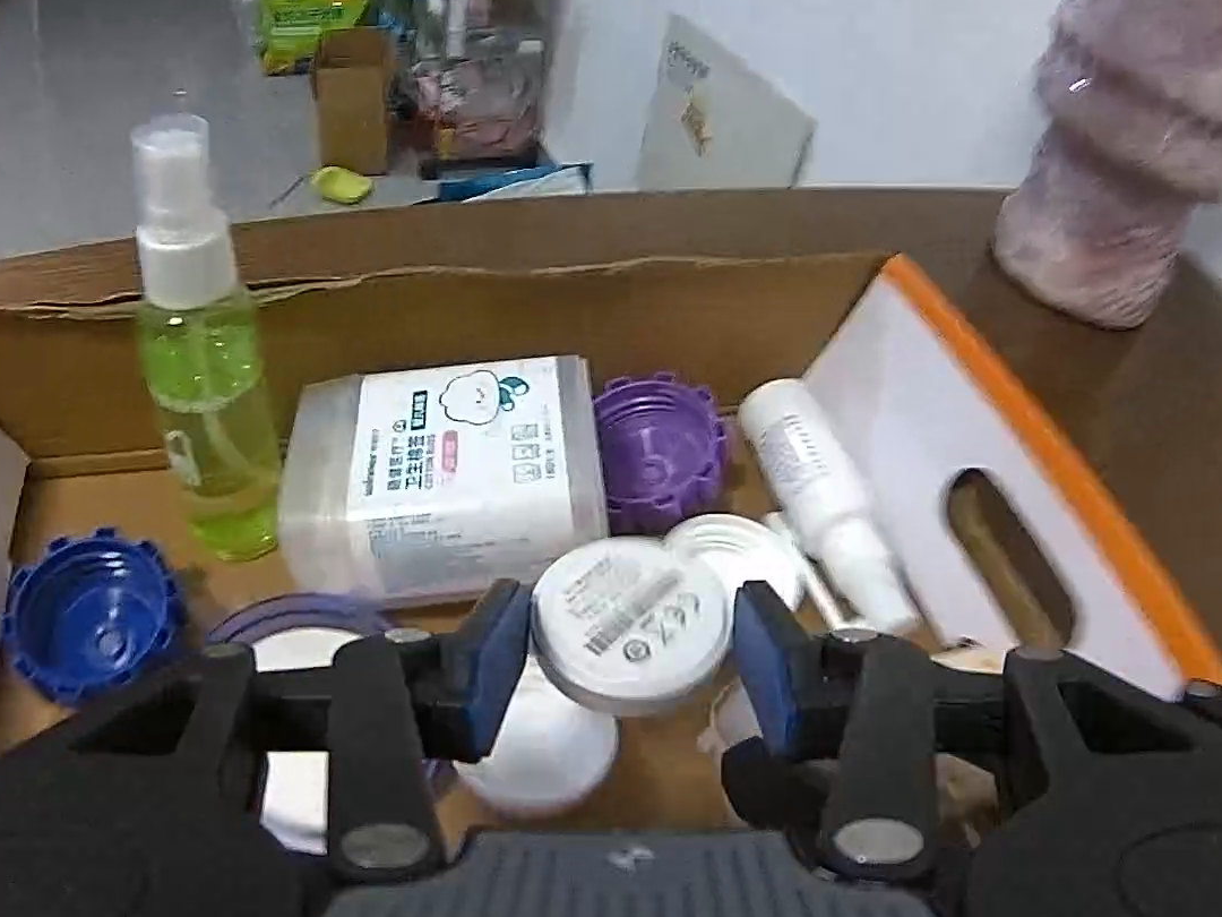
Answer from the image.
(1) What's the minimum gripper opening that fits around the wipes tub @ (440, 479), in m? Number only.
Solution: 0.082
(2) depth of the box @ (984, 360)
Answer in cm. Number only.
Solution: 24.7
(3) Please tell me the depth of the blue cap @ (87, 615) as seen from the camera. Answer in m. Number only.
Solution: 0.183
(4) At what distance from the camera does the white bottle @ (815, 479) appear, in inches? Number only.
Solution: 10.3
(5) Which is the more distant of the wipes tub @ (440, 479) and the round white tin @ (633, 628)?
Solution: wipes tub
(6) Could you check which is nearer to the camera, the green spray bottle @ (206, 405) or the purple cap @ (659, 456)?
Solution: green spray bottle
